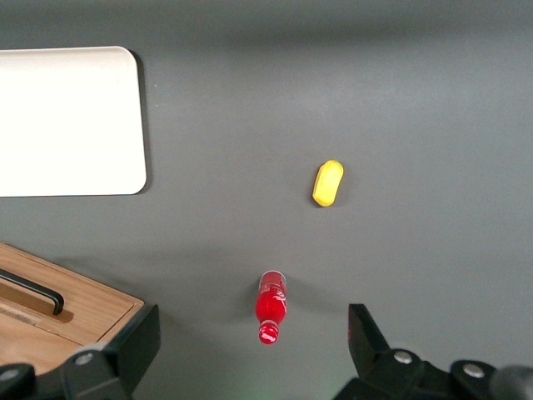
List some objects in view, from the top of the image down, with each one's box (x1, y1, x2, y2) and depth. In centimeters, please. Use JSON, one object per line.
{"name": "white tray", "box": [0, 47, 146, 197], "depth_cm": 59.9}
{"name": "yellow block", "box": [312, 160, 343, 207], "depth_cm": 56.8}
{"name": "wooden drawer cabinet", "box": [0, 243, 143, 374], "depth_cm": 57.4}
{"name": "red bottle", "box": [256, 271, 286, 345], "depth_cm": 52.2}

